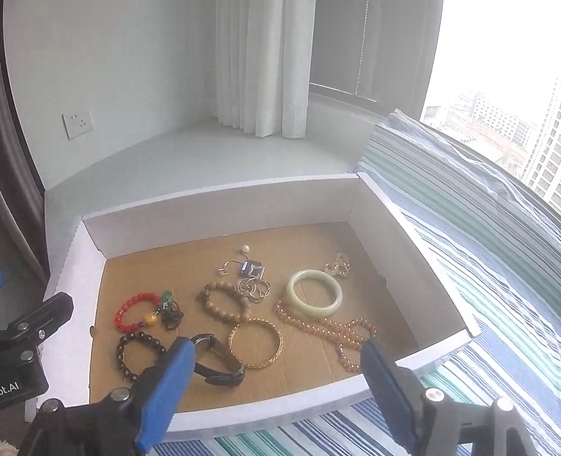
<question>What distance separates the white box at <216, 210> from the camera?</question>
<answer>37.1 centimetres.</answer>
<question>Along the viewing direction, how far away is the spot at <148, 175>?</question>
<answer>58.0 centimetres.</answer>
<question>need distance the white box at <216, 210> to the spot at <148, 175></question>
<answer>32.5 centimetres.</answer>
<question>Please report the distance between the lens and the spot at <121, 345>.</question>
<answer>24.5 centimetres.</answer>
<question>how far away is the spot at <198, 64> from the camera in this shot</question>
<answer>74.2 centimetres.</answer>
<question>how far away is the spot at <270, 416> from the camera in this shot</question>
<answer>15.5 centimetres.</answer>
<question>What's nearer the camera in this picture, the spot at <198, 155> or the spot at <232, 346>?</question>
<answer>The spot at <232, 346>.</answer>
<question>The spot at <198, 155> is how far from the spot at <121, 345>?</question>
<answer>51.2 centimetres.</answer>
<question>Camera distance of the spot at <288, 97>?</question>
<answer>67.1 centimetres.</answer>
